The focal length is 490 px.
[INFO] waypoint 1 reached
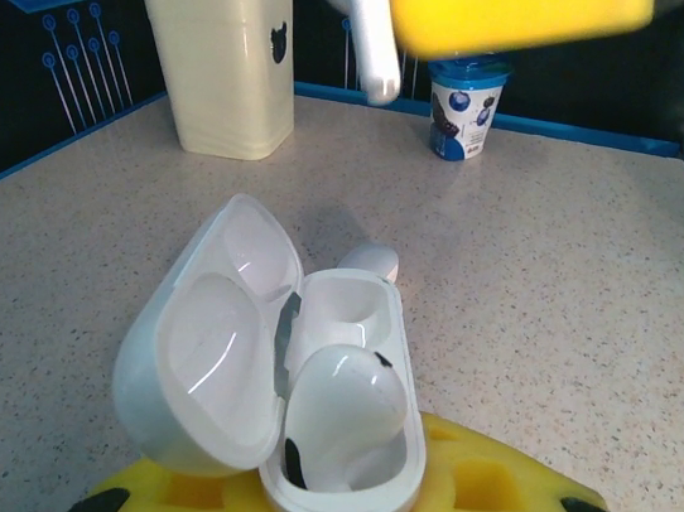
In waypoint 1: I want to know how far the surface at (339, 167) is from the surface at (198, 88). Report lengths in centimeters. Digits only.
17.4
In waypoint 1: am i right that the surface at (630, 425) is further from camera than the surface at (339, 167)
No
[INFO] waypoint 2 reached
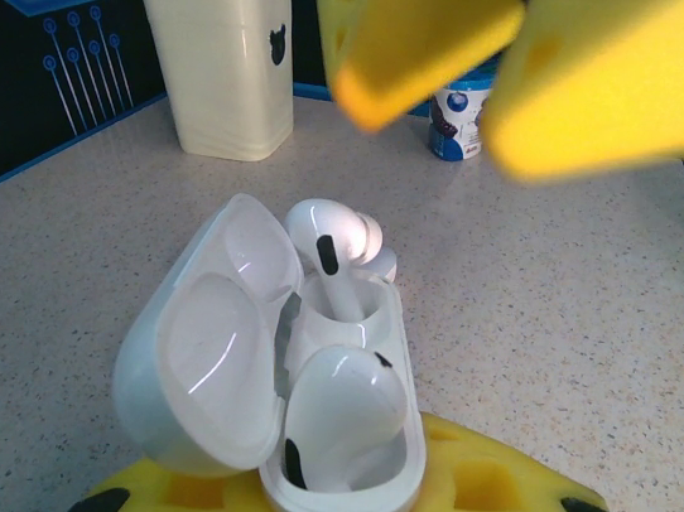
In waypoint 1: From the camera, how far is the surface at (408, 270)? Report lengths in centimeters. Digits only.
41.8
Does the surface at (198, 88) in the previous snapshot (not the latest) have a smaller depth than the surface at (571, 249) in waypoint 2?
No
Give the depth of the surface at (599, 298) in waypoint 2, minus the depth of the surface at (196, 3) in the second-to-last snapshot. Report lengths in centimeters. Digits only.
-7.8
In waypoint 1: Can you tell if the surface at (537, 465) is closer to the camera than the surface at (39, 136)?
Yes
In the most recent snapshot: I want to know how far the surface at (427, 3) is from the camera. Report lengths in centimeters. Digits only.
11.0
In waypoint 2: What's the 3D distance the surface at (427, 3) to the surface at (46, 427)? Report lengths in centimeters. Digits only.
32.3
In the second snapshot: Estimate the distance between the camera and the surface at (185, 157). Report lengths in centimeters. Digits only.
58.7
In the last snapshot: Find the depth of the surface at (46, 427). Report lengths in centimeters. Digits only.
30.0
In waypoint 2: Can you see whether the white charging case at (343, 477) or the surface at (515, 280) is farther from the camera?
surface at (515, 280)
